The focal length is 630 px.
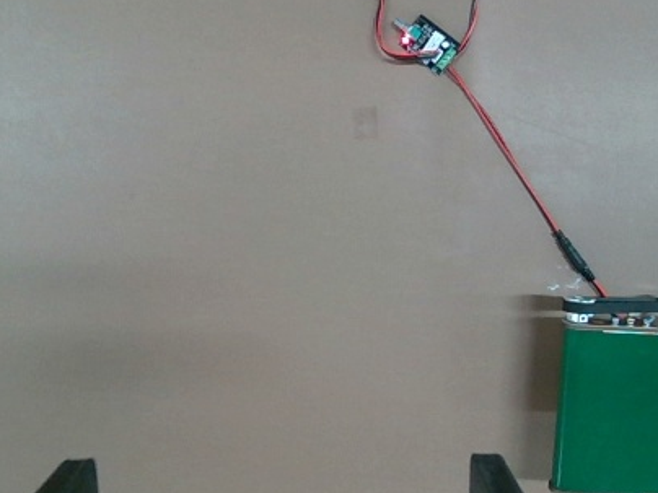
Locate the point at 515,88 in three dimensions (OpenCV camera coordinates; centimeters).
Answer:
(17.8, -15.1, 60.0)

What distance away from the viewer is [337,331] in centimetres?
62.4

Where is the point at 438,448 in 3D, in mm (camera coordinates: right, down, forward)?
(110, 203, 637)

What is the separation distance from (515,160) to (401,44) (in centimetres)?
15.6

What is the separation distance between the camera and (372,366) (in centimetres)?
62.8

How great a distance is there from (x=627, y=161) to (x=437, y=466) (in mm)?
355

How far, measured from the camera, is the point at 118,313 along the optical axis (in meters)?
0.621

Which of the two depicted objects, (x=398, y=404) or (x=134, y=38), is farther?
(x=398, y=404)

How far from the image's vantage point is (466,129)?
604 mm

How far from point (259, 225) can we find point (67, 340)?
0.223m

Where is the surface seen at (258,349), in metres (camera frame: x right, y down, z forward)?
(-0.070, 0.101, 0.626)

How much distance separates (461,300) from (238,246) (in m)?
0.225

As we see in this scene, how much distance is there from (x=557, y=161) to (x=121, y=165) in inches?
16.59

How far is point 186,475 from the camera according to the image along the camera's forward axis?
0.639 metres

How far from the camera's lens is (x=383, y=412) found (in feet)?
2.077

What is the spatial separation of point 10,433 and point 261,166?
0.369 metres

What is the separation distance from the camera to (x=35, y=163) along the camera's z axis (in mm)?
605

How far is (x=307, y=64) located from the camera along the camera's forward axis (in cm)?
59.7

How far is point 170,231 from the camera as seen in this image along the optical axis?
24.14 inches
